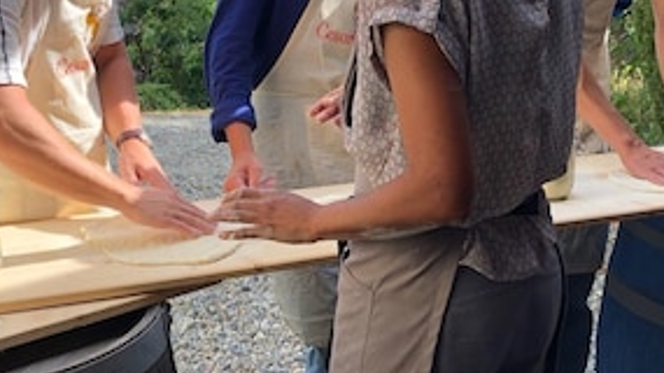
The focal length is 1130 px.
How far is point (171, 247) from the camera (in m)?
2.586
